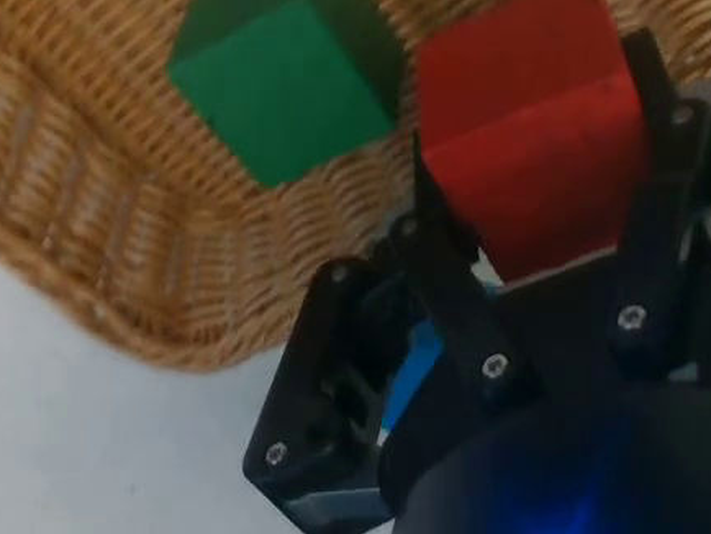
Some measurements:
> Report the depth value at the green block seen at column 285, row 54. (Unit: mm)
281 mm
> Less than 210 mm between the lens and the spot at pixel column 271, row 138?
no
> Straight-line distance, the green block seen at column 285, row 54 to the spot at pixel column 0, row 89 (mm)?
117 mm
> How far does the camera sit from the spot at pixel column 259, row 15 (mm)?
276 mm
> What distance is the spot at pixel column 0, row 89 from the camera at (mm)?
343 mm
